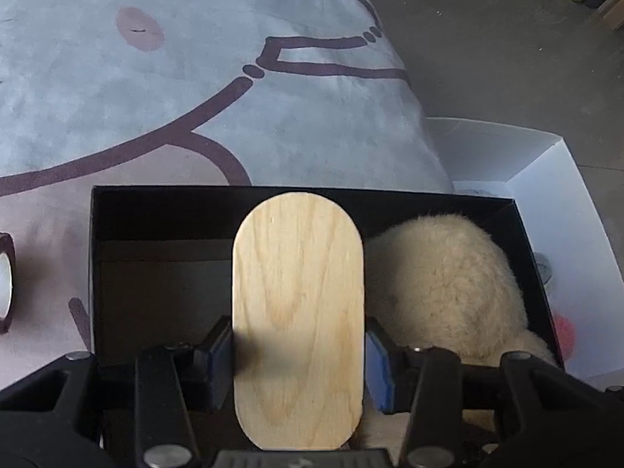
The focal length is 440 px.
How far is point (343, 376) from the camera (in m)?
0.118
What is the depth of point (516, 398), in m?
0.067
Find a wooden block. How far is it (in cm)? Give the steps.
Pixel: (298, 247)
Endpoints: (232, 320), (363, 320)
Apparent size = 363 - 232 = 131 px
Real size ~ 3.8 cm
Distance = focal length * real size / apparent size = 440 * 3.8 / 131 = 12.8 cm
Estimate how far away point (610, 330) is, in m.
0.362
